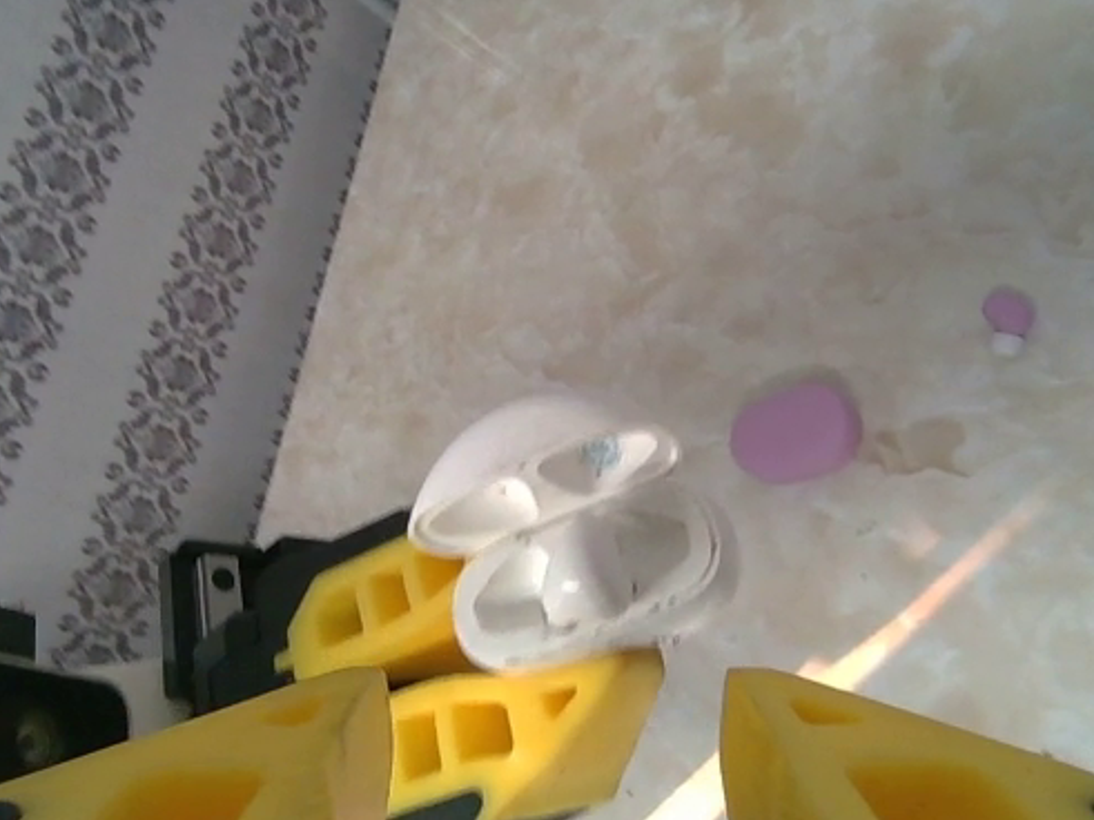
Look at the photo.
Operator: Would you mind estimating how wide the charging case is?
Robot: I'd say 4.2 centimetres.
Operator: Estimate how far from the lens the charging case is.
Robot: Close to 13.9 centimetres.
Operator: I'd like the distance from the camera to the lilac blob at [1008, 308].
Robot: 37.3 centimetres or so.
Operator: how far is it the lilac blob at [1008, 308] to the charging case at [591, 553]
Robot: It's about 30.6 centimetres.
